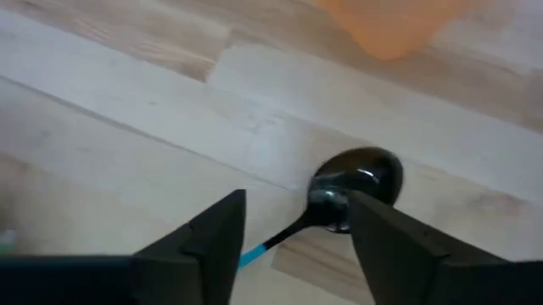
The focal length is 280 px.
Q1. How far should I advance the hand so its fingertips are level with the black spoon at (361, 173) (cm)? Number only.
A1. 4.3

Q2. To get my fingers lined up with the black spoon at (361, 173), which way and how far do I move sideways (cm)? Number only. Use signs: + is left.
A2. -3.9

